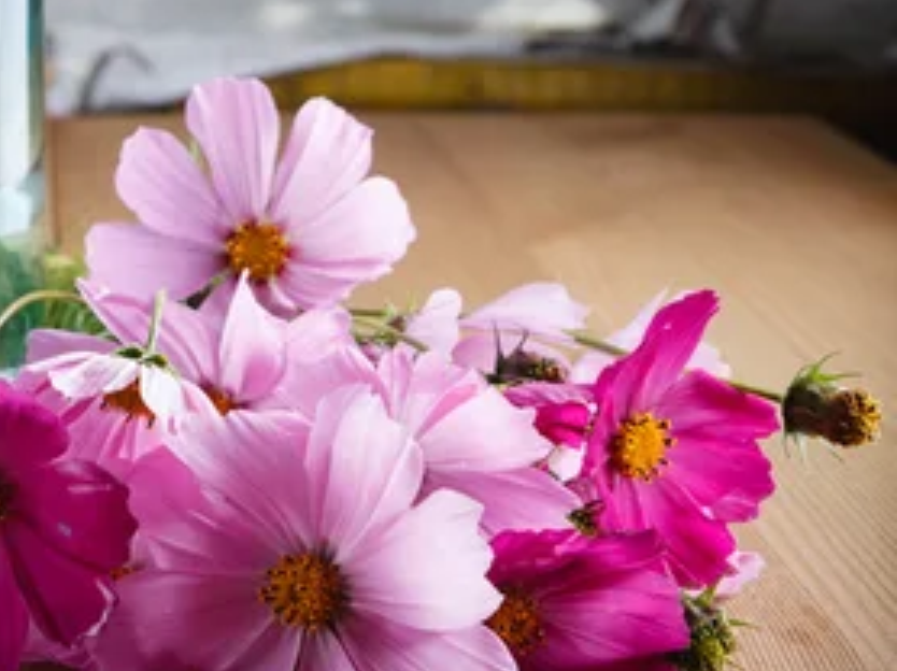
Query: need distance the bouquet of cosmos flowers at (308, 469) to the pink cosmos flower at (311, 591)
Use a full sentence.
Result: The straight-line distance between the bouquet of cosmos flowers at (308, 469) and the pink cosmos flower at (311, 591) is 23 mm.
Query: Can you tell how far the pink cosmos flower at (311, 591) is from the camera? Use a full sentence.
Result: From the lens, the pink cosmos flower at (311, 591) is about 668 mm away.
